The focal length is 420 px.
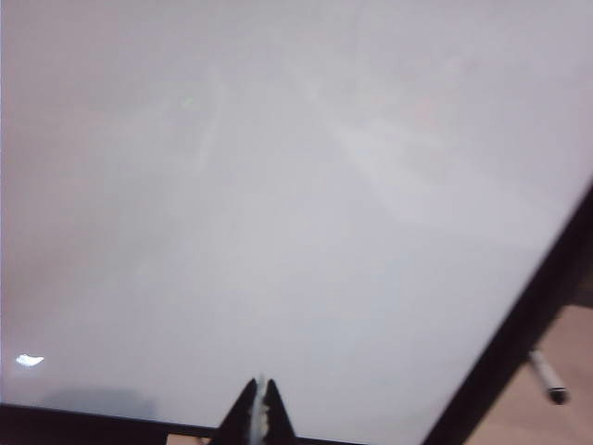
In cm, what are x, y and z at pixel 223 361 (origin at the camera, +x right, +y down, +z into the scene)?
(-7.3, 13.0, 39.4)

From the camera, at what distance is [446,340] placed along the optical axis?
0.410m

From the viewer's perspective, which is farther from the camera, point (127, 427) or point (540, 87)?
point (127, 427)

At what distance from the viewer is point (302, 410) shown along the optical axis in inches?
17.26

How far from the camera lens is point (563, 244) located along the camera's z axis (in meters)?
0.365

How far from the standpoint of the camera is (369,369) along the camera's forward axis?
16.48 inches

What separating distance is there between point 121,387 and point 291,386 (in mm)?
160

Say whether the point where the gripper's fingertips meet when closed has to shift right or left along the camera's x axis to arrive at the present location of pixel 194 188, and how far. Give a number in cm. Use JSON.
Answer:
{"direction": "left", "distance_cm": 7.0}

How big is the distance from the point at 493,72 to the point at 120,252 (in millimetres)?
303

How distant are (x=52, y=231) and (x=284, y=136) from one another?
0.186m

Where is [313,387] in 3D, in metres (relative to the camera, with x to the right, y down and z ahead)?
(0.012, 0.167, 0.423)

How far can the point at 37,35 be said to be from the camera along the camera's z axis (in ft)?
0.830

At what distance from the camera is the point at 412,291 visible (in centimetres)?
37.7

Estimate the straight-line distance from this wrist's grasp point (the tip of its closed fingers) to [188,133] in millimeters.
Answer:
228

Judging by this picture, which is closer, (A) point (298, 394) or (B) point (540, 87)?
(B) point (540, 87)

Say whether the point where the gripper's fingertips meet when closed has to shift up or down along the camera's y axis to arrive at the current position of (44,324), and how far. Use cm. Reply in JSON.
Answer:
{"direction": "down", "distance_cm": 4.9}

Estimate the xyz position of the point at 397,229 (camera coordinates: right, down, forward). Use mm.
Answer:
(79, 7, 345)

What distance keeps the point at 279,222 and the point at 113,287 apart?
145 millimetres

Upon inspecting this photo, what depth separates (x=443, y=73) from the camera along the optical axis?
0.953ft

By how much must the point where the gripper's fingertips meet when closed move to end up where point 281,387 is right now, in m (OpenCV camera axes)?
(-0.012, 0.127, 0.323)

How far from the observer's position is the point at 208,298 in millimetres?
357

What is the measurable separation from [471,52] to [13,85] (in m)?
0.297

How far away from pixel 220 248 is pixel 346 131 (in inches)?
5.26

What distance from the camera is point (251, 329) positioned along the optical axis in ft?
1.243
